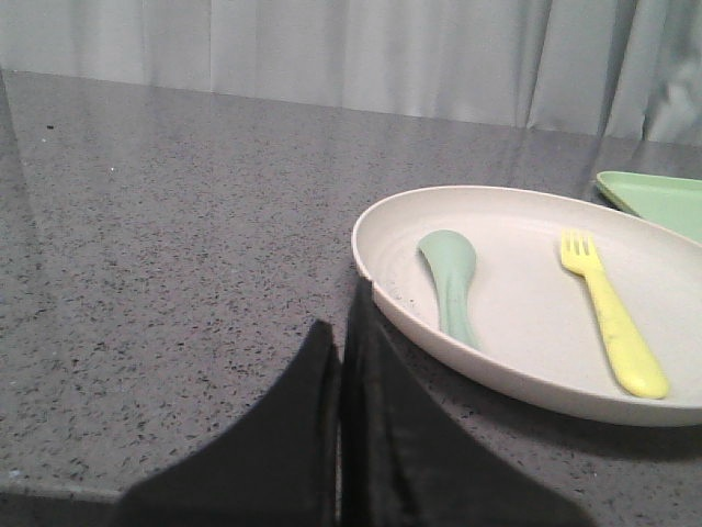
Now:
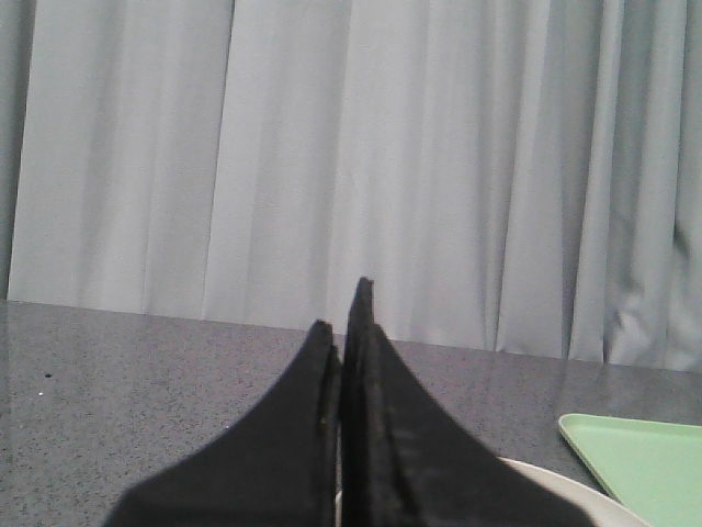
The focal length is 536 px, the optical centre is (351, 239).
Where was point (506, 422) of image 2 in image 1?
[538, 180]
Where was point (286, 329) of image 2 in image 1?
[302, 104]
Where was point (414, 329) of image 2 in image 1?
[439, 108]
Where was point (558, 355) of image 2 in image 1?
[594, 131]
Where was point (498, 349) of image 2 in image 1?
[530, 125]
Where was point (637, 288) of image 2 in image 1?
[693, 56]
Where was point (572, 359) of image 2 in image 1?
[608, 136]
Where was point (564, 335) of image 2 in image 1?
[603, 110]
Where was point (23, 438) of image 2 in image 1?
[28, 172]
